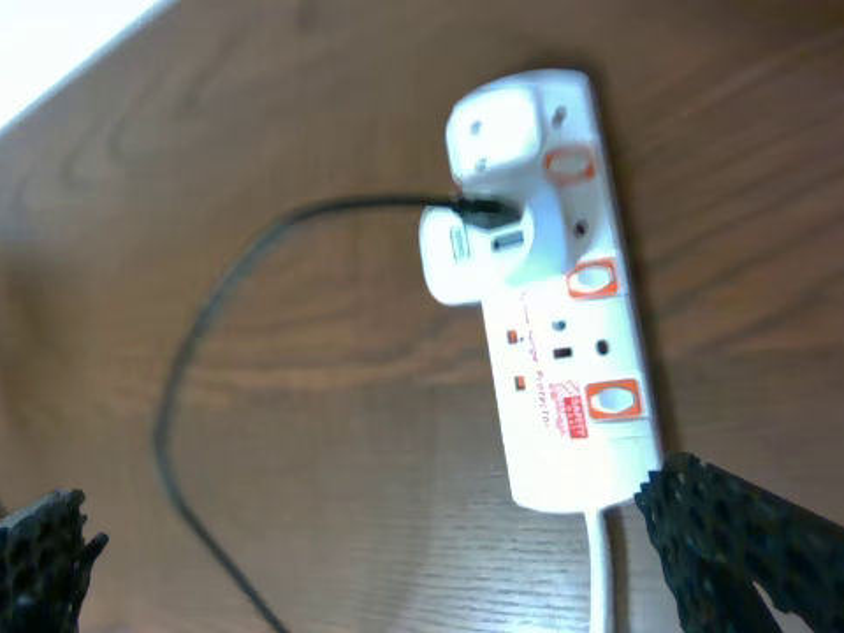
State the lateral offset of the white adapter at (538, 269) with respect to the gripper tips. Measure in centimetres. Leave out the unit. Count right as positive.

8.1

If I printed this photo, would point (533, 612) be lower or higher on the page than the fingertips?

Lower.

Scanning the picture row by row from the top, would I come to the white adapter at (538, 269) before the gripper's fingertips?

Yes.

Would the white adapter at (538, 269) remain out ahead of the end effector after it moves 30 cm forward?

No.

